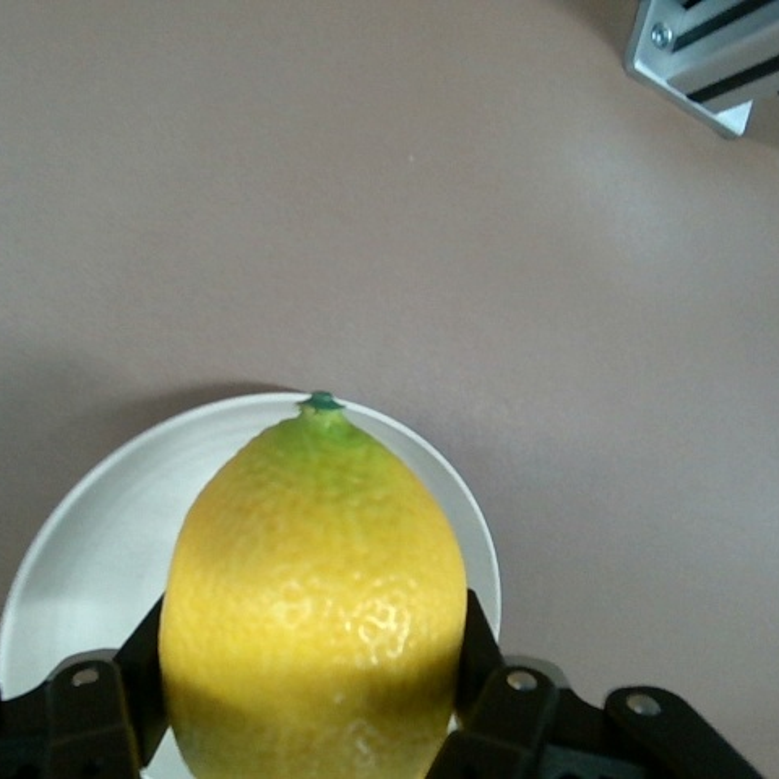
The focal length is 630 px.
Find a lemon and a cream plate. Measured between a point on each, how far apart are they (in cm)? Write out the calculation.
Lemon: pixel (317, 588), depth ~ 10.0 cm
Cream plate: pixel (93, 572), depth ~ 22.9 cm
Difference in the image plane ~ 9.7 cm
Depth difference = 22.9 - 10.0 = 12.9 cm
Distance = sqrt(difference in the image plane**2 + depth difference**2) = sqrt(9.7**2 + 12.9**2) = 16.1 cm
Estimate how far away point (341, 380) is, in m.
0.270
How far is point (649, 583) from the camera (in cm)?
34.0
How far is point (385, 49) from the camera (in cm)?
26.4
